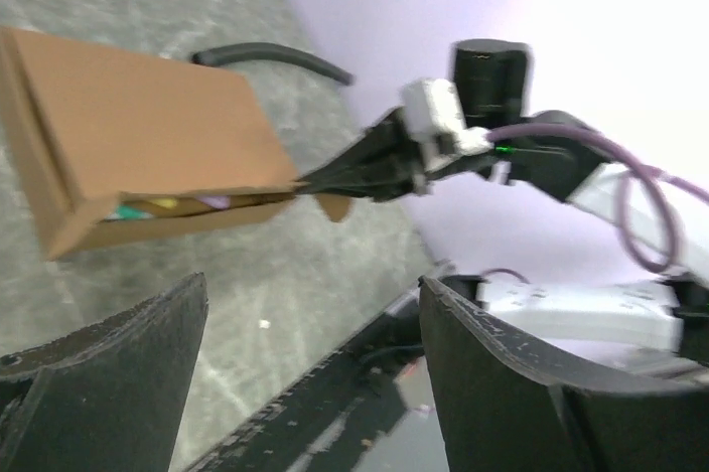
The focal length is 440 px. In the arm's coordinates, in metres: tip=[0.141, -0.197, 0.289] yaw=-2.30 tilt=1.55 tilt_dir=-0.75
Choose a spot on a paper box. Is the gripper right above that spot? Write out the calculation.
Paper box: pixel (137, 129)
Where the gripper would land: (55, 424)
Error right in the image ≈ -0.039 m, after correcting for the viewing angle (in raw pixels, the point is right of the landing spot)
Error up in the image ≈ 0.228 m
Image right, in the arm's axes = (cos(yaw), sin(yaw)) = (cos(-2.30), sin(-2.30)) = (-0.666, -0.746)
Image up, in the arm's axes = (-sin(yaw), cos(yaw)) = (0.746, -0.666)
Move = error right × image right + error up × image up = -0.039 × (-0.666, -0.746) + 0.228 × (0.746, -0.666) = (0.196, -0.123) m
Goal = tip + move = (0.141, -0.197) + (0.196, -0.123) = (0.337, -0.320) m
Length of the move = √(0.196² + (-0.123)²) = 0.231 m
Lined up (within 0.02 m)? 0.231 ≥ 0.02, so no
